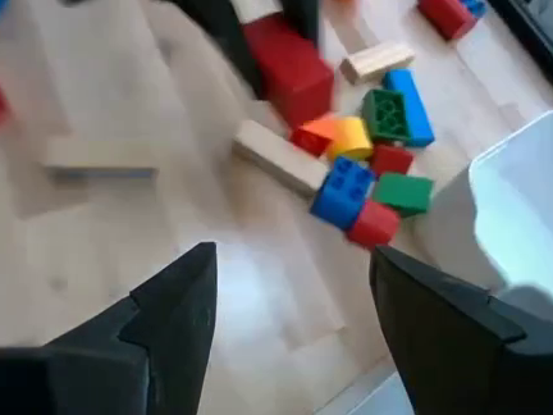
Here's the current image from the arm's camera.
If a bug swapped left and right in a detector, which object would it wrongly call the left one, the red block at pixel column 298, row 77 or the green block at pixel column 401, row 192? The green block.
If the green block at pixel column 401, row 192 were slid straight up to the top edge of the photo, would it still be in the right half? Yes.
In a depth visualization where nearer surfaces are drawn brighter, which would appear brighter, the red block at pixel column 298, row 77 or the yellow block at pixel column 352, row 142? The red block.
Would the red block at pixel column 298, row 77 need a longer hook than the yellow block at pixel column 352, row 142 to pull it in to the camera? No.
